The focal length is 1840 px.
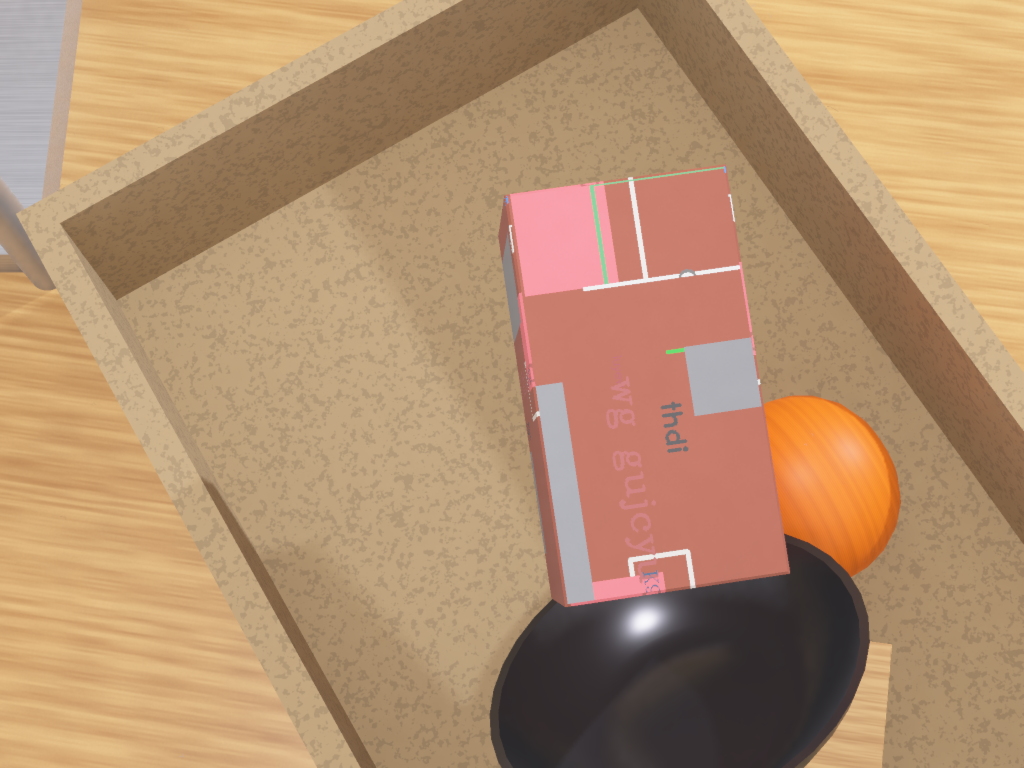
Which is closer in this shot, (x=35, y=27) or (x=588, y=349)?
(x=588, y=349)

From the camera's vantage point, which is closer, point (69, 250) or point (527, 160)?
point (69, 250)

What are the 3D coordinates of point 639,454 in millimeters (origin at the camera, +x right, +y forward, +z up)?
(37, 536, -21)

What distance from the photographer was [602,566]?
533 mm

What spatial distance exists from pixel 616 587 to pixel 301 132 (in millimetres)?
238

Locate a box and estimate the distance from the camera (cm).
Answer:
[640,386], 53.7 cm

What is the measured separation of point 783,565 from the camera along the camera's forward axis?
1.754 feet

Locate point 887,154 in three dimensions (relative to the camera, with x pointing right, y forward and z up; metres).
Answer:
(0.145, 0.712, 0.089)

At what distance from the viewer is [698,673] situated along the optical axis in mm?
603

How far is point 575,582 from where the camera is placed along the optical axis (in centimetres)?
53.2

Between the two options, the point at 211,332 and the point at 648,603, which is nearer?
the point at 648,603

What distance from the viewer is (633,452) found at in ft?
1.758

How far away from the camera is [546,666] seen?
610 millimetres

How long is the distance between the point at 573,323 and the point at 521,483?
0.487 feet

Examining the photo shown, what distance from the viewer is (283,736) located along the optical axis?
0.654 meters

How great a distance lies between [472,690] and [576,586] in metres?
0.134

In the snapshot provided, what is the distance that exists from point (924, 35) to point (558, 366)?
27.6 centimetres

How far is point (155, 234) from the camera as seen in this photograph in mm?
686
